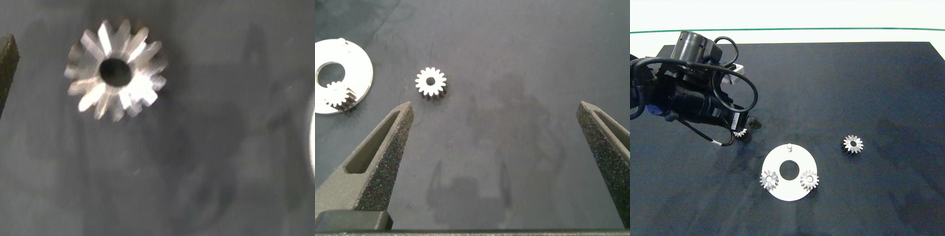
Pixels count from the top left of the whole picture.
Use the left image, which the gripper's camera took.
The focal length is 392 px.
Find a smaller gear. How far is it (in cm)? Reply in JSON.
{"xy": [115, 71], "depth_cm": 17.1}
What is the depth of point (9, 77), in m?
0.124
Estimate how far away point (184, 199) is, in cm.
21.4
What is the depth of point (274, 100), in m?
0.205
